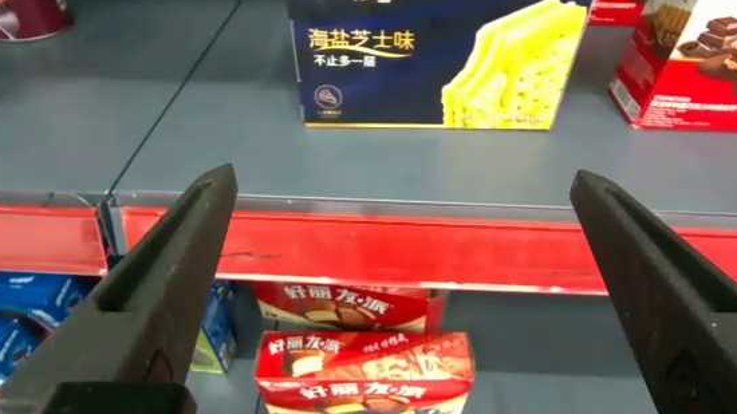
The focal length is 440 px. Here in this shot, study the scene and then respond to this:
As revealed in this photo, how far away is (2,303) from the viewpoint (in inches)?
21.08

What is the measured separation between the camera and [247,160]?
26.7cm

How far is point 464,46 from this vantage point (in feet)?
0.799

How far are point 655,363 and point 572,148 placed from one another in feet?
0.684

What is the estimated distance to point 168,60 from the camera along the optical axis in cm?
35.5

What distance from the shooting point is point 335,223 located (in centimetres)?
24.0

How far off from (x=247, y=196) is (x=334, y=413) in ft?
1.297

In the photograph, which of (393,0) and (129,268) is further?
(393,0)

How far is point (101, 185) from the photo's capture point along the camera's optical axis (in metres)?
0.253

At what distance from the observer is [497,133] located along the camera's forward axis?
0.921ft

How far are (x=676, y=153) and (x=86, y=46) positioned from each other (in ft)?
1.524

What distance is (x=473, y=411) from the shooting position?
1.885ft

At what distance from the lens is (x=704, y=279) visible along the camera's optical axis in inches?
3.23

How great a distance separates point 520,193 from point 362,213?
0.293 feet

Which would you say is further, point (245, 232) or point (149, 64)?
point (149, 64)

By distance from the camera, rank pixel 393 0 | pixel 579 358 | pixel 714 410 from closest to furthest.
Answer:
pixel 714 410 → pixel 393 0 → pixel 579 358

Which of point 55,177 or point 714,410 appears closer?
point 714,410

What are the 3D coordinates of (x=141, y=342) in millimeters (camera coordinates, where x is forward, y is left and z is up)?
(72, 37, -22)

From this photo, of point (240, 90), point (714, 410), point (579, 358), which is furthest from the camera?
point (579, 358)

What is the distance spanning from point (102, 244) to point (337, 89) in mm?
165

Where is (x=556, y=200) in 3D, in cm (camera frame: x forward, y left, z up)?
(23.8, -10.4, 0.4)

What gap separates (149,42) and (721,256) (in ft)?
1.468

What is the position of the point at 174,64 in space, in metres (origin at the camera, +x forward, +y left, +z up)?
(0.351, 0.157, 0.116)
